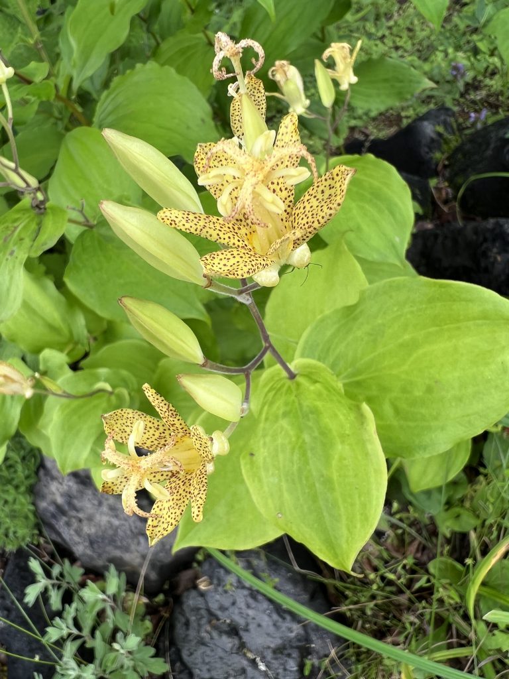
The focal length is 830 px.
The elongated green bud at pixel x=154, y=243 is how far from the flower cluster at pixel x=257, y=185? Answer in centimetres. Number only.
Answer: 3.0
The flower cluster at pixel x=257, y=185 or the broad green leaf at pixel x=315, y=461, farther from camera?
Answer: broad green leaf
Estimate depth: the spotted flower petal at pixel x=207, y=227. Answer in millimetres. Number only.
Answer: 204
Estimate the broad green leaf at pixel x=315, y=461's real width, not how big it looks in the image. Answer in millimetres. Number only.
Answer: 41
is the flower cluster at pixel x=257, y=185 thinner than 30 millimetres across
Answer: no
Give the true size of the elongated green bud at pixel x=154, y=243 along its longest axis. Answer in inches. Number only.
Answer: 1.3
